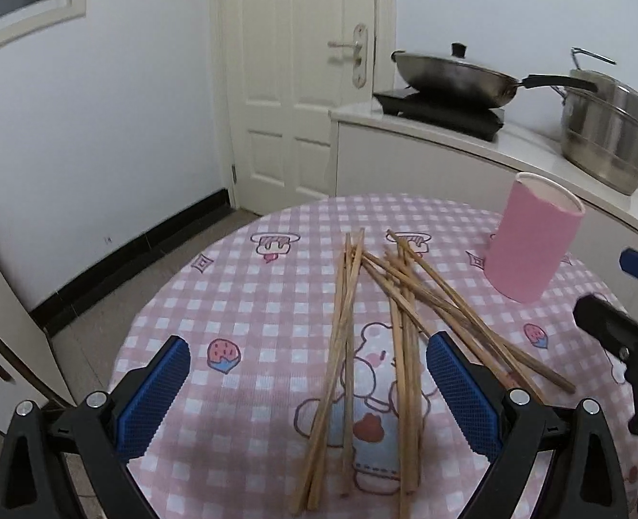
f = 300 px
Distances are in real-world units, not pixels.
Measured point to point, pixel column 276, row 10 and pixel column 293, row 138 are 61.3 cm apart.
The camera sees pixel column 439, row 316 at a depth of 23.8 cm.
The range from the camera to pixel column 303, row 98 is 111.4 cm.
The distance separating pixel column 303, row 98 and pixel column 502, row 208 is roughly 95.8 cm.
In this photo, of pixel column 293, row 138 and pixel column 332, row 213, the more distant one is pixel column 293, row 138.
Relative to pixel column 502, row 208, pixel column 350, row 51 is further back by 41.5 cm.
